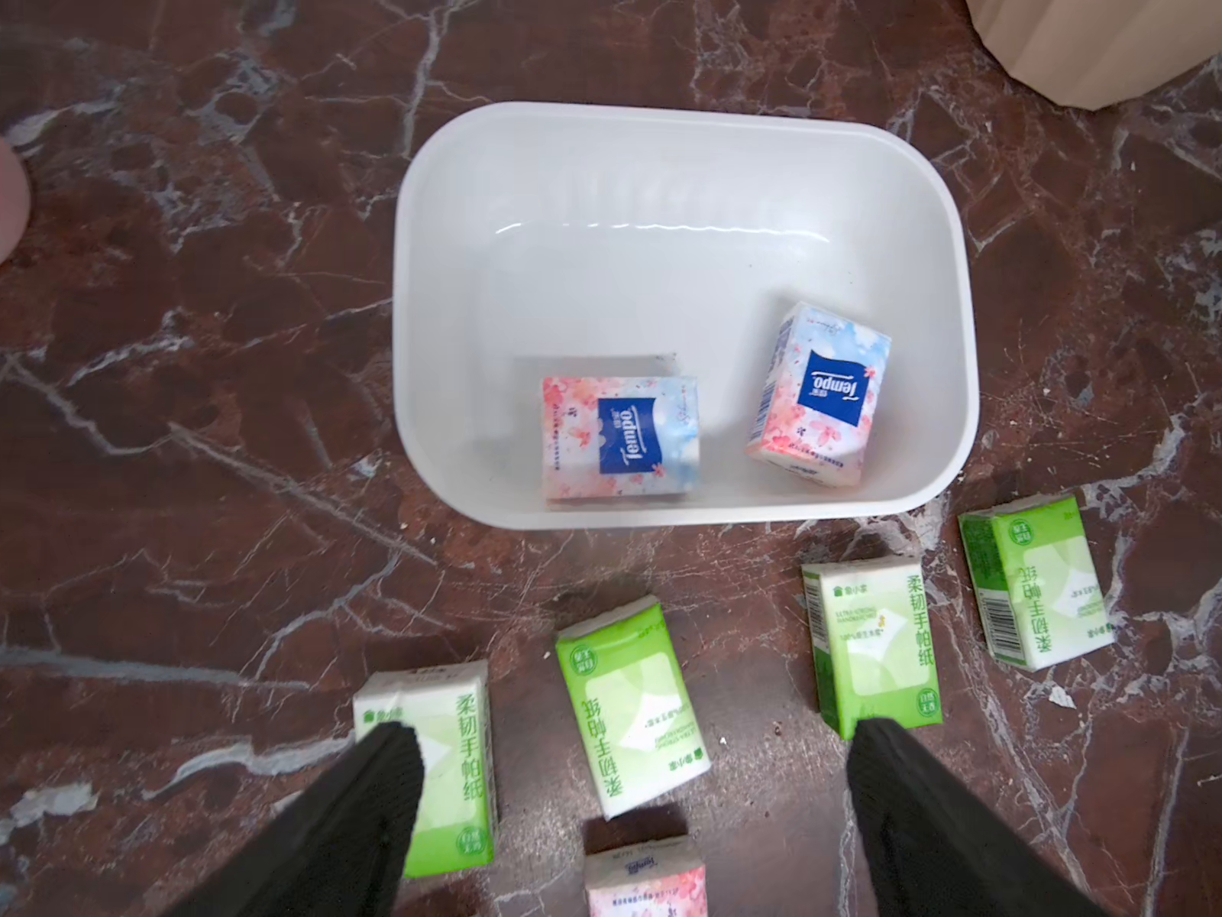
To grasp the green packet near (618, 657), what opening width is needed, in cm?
About 4.9 centimeters.
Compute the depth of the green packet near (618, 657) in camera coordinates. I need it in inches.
About 9.0 inches.
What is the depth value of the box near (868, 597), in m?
About 0.246 meters.
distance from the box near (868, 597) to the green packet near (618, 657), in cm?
About 12.2 centimeters.
